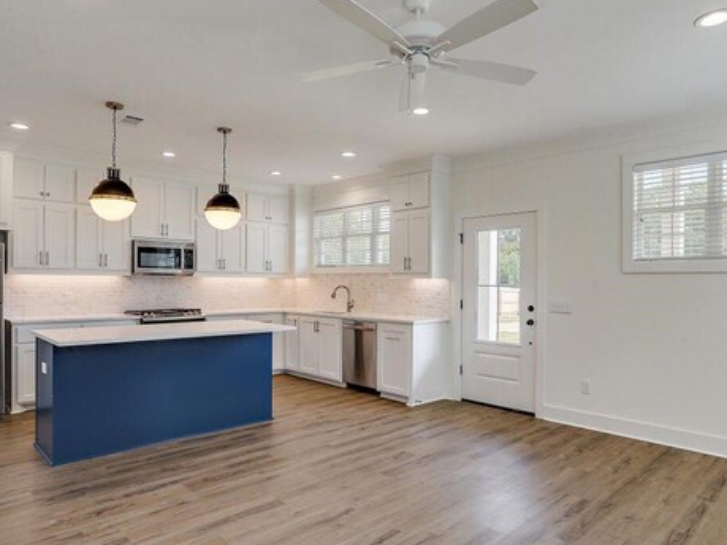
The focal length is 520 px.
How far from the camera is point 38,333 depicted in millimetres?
4134

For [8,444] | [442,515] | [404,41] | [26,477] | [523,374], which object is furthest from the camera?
[523,374]

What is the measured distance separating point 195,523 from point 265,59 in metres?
2.78

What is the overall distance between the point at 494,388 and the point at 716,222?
102 inches

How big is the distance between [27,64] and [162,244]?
317 centimetres

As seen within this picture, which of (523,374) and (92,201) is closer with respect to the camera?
(92,201)

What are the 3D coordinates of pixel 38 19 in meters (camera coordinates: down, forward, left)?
(-1.33, 2.85, 1.72)

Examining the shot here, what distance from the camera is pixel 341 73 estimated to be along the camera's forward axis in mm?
2713

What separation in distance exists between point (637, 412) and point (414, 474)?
7.27 feet

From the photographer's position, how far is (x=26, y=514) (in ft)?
9.71

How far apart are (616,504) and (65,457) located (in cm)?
379

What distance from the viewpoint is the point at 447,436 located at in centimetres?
448

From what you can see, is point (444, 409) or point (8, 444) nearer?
point (8, 444)

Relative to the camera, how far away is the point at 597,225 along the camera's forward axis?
186 inches

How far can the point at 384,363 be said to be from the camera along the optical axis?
595cm

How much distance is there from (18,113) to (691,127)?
5.54 meters

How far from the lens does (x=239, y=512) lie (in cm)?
300

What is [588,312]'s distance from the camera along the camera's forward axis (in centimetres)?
478

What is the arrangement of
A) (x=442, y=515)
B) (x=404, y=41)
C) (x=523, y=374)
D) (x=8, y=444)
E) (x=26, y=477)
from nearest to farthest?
(x=404, y=41) → (x=442, y=515) → (x=26, y=477) → (x=8, y=444) → (x=523, y=374)

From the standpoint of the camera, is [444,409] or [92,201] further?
[444,409]

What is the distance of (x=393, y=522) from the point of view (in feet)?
9.44

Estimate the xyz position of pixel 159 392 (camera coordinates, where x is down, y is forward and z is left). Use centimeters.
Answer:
(99, 429, 169)

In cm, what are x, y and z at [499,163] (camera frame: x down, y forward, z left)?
(-114, 550, -144)
